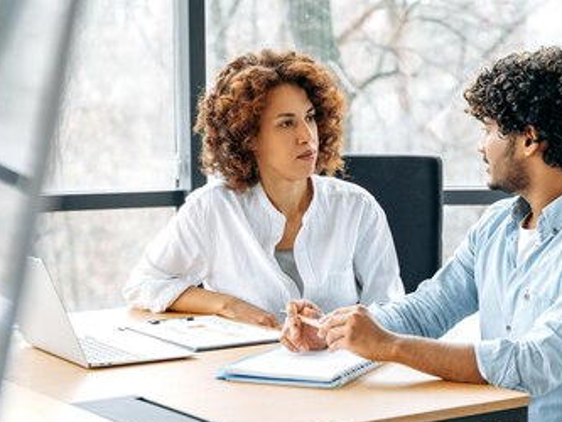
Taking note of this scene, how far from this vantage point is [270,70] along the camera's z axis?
2.96 metres

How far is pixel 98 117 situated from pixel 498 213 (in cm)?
172

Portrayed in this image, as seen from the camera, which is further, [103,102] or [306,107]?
[103,102]

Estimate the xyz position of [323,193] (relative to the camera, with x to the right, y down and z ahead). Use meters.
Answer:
(0.10, -0.04, 2.92)

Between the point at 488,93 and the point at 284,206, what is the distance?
757mm

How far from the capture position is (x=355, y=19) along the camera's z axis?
3936 mm

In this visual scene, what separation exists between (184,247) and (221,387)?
89 centimetres

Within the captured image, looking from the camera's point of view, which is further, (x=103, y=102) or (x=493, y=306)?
(x=103, y=102)

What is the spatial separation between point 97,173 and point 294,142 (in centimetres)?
107

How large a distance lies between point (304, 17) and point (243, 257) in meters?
1.34

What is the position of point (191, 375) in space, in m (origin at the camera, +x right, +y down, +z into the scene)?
(-0.15, 0.27, 2.04)

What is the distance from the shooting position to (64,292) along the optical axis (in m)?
3.78

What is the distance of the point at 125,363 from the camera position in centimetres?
214

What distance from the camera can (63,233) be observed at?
12.3ft

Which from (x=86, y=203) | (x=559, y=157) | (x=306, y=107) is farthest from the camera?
(x=86, y=203)

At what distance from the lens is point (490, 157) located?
89.9 inches

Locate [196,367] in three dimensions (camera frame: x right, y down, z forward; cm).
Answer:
(-14, 27, 211)

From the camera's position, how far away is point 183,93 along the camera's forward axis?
384 cm

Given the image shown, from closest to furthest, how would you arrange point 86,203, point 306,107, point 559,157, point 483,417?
point 483,417 → point 559,157 → point 306,107 → point 86,203

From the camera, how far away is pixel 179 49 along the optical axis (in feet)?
12.6

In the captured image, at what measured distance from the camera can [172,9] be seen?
3.83 m

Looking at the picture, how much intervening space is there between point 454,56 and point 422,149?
1.05 feet

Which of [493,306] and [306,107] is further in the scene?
[306,107]
